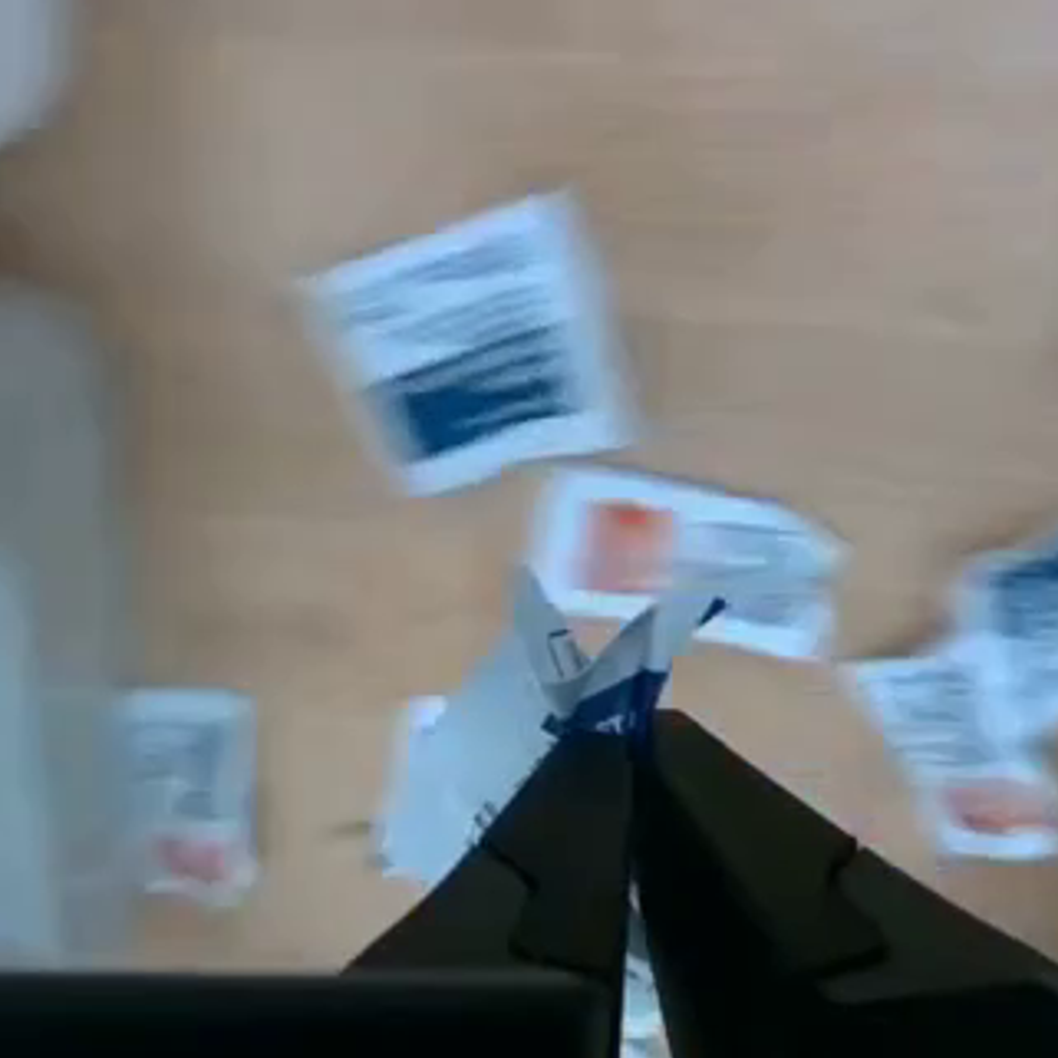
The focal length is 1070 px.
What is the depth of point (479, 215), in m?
0.195
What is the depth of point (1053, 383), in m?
0.206
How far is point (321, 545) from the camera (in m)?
0.227
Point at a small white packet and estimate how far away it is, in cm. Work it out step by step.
Position in the image: (466, 331)
Edge pixels: (356, 401), (607, 310)
Span in the image = √((607 − 356)² + (401 − 310)²) = 267 px
Real span ≈ 5.2 cm
Distance from the camera = focal length × real span / span in the image = 1070 × 5.2 / 267 = 20.8 cm
